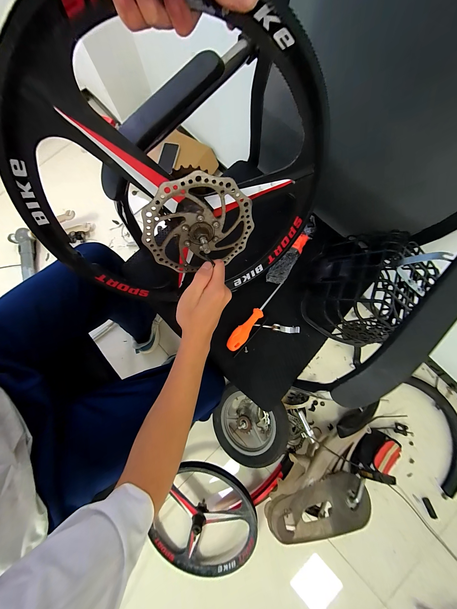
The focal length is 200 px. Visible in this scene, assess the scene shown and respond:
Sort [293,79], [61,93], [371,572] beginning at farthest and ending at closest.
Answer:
[371,572] > [293,79] > [61,93]

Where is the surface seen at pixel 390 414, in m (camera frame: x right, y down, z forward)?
(0.664, 0.452, 0.837)

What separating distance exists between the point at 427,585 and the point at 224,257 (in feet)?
4.500

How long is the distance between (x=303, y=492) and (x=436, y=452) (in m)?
0.626

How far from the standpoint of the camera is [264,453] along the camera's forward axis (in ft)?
2.318

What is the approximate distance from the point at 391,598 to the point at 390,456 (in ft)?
1.632

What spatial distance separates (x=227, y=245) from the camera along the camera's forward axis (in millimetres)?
317

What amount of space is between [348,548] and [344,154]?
1.344 m

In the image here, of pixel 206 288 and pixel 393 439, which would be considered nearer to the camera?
pixel 206 288

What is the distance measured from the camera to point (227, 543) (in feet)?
2.526

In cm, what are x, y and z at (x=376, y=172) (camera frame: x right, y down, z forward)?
(29.7, -26.5, 41.0)

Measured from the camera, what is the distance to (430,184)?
1.253ft

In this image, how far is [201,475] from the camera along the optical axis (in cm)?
82.0

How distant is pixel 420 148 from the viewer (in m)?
0.364

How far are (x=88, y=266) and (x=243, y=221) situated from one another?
26.2cm

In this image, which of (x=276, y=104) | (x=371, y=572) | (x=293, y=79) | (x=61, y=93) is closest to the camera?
(x=61, y=93)

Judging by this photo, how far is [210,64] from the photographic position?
31.8 centimetres

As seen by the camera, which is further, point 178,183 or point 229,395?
point 229,395

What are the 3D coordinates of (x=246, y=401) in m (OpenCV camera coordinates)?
(0.076, 0.403, 0.849)

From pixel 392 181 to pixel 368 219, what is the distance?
0.247 feet

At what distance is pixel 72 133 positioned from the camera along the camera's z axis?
208 millimetres

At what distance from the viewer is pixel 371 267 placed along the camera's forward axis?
1.243 feet
